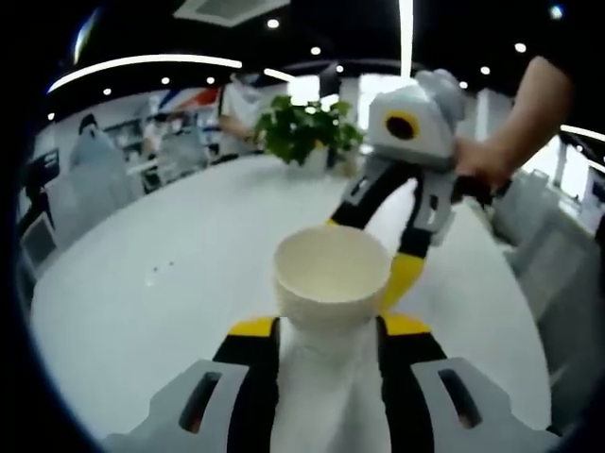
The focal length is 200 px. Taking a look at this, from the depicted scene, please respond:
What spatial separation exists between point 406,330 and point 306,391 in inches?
4.58

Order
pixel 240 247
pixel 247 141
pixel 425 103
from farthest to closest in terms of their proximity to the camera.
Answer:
pixel 247 141
pixel 240 247
pixel 425 103

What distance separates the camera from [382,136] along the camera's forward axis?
14.5cm

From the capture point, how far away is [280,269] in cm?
11.1

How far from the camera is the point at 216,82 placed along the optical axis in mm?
3637

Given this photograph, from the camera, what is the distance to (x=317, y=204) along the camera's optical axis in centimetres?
47.7

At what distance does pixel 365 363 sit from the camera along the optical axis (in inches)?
6.17

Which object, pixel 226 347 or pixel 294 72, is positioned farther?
pixel 294 72

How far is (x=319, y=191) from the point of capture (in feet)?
1.844

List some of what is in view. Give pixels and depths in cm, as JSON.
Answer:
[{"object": "white paper cup", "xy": [331, 269], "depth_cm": 11.9}, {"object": "round white table", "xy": [170, 255], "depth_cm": 28.5}, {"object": "potted plant", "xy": [302, 127], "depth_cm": 54.7}]

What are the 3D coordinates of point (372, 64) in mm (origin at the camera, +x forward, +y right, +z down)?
(3507, 1215, -4061)

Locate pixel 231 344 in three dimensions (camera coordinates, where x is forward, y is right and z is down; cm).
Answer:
(7.2, -4.0, 5.0)

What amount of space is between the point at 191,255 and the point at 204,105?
218.20 inches

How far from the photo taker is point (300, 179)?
66.2cm

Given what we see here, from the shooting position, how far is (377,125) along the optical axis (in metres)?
0.139

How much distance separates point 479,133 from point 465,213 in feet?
15.904

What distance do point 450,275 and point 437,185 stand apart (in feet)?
0.612
